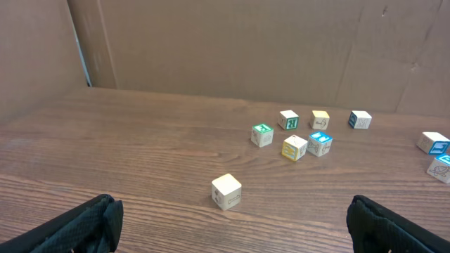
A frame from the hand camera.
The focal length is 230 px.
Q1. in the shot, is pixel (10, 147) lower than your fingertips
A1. no

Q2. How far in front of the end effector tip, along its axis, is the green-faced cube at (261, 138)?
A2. around 0.296m

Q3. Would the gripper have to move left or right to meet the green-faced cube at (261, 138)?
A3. right

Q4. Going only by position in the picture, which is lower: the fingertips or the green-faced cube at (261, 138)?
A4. the fingertips

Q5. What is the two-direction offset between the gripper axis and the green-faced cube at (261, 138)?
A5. right by 0.065m; down by 0.129m

